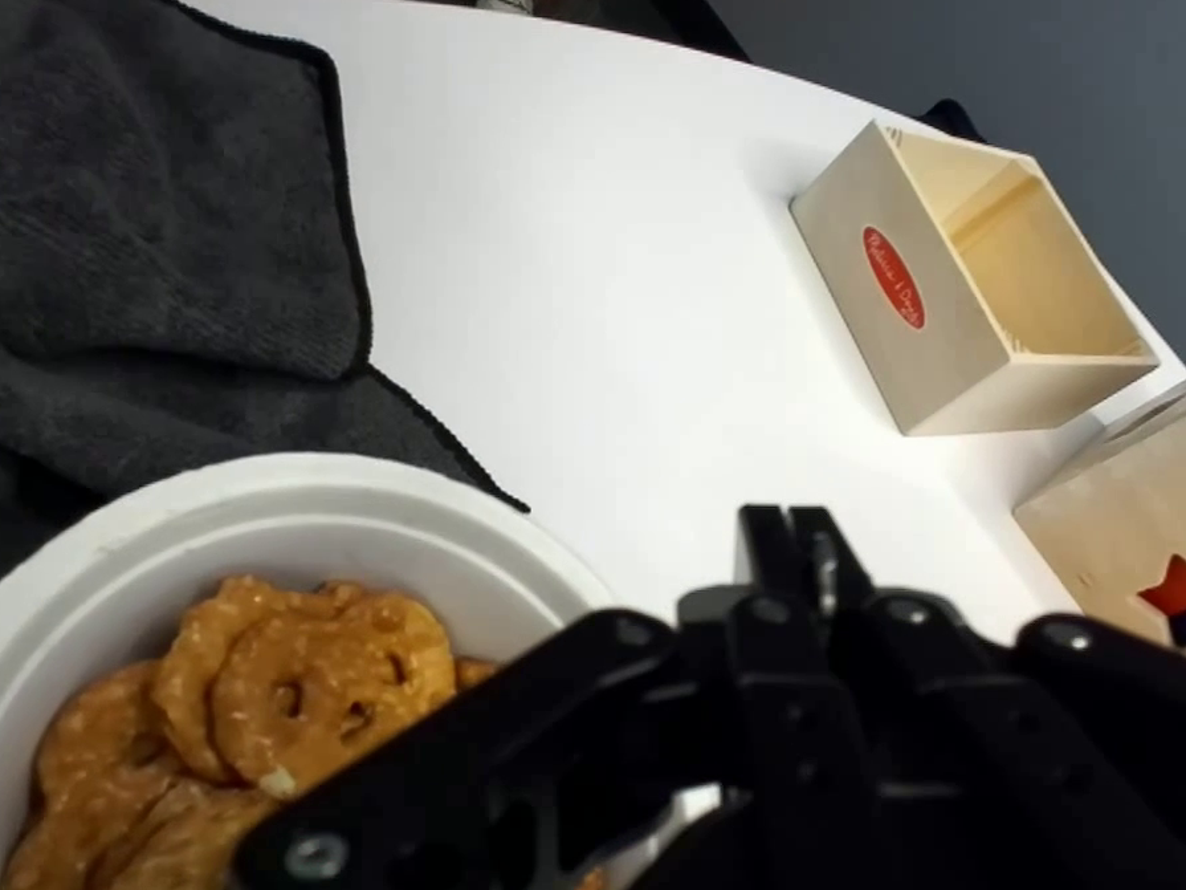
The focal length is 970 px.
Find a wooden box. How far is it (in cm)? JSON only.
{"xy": [986, 318], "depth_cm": 39.6}
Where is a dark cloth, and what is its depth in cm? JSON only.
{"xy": [61, 308], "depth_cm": 22.9}
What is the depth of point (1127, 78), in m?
1.474
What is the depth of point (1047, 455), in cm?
48.7
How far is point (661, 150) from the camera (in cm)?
44.5
